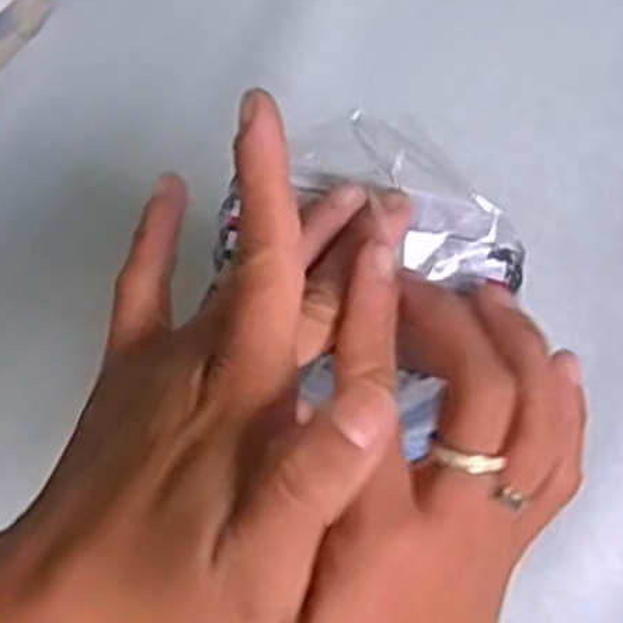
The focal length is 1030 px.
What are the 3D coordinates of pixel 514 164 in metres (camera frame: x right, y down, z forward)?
(0.094, -0.069, 0.477)

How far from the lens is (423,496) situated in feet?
0.910

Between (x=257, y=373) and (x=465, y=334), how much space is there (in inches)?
2.49

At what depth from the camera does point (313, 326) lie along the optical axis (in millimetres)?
287

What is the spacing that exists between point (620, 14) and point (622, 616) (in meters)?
0.285

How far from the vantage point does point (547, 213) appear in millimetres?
468

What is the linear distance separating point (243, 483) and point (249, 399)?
0.83 inches

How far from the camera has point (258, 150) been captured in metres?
0.259

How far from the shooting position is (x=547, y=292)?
453 mm

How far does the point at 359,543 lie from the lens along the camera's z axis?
0.881 ft

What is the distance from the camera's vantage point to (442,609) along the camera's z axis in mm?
284

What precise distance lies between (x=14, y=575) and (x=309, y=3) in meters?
0.339

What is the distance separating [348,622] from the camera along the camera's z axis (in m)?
0.271

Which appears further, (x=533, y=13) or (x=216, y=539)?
(x=533, y=13)

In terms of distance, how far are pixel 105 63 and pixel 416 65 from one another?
0.150 metres

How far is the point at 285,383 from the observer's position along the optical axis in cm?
25.6

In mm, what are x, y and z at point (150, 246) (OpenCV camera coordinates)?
(-46, -19, 297)

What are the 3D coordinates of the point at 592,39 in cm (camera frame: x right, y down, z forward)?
(14.0, -13.5, 50.2)

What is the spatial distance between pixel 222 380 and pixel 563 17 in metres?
0.334
